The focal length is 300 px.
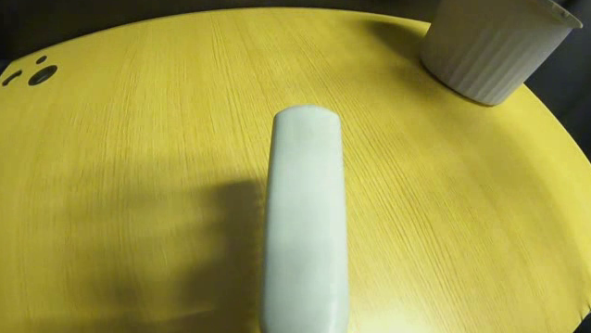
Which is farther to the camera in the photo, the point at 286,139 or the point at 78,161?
the point at 78,161

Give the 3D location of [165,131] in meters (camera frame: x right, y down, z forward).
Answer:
(-0.126, -0.042, 0.268)

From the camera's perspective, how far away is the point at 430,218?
0.826ft

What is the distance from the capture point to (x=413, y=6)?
1.706ft

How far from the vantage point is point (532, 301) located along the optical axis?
8.21 inches

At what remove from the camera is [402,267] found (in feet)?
0.715

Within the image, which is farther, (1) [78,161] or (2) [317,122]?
(1) [78,161]

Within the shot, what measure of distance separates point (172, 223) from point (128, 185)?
0.060m

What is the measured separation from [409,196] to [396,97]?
161 millimetres

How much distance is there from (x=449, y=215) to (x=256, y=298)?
19.9 cm

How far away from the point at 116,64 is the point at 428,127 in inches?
16.29

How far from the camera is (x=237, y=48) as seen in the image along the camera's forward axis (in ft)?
1.221

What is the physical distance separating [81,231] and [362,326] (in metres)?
0.243

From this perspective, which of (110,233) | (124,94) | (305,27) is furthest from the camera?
(305,27)

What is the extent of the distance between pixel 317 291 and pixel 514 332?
261 mm

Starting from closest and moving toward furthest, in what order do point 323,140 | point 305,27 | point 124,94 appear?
1. point 323,140
2. point 124,94
3. point 305,27

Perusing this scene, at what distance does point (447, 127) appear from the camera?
34.0cm

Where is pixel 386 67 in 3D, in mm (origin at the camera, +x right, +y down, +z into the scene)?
(131, -168, 400)

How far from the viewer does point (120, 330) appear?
0.154 metres

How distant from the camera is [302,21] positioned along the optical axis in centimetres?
45.2

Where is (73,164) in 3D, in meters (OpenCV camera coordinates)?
(-0.215, -0.011, 0.231)

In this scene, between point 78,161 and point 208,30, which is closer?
point 78,161

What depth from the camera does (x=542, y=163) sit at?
1.138 ft
